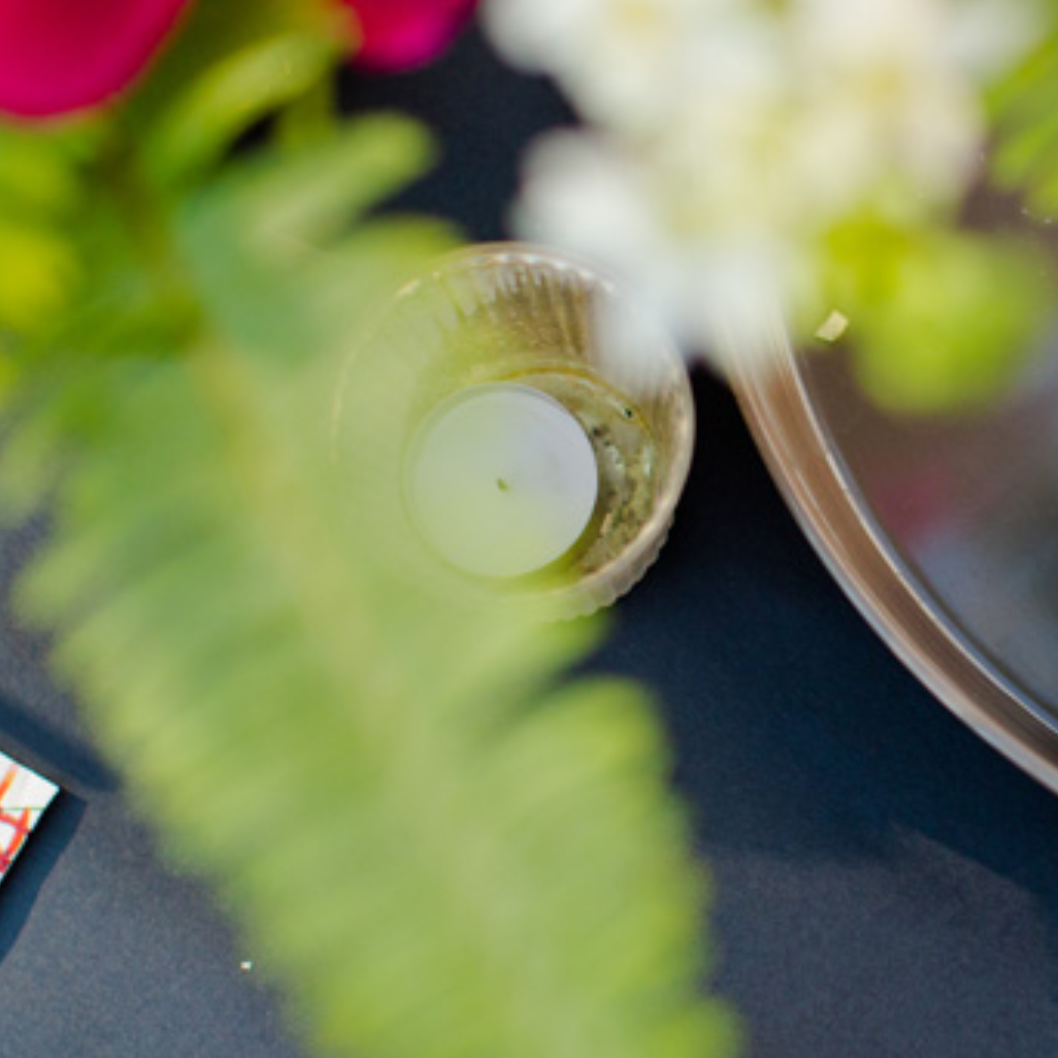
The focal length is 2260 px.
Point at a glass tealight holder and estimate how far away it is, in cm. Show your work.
Location: (527, 422)
Opposite edges: (425, 276), (635, 580)
Span in the image = √((635 − 425)² + (580 − 276)²) = 369 px
Physical span ≈ 6.5 cm
Depth = focal length × physical span / span in the image = 2260 × 6.5 / 369 = 39.8 cm
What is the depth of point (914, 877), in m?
0.41
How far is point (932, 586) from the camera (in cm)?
40.8
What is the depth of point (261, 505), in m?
0.19
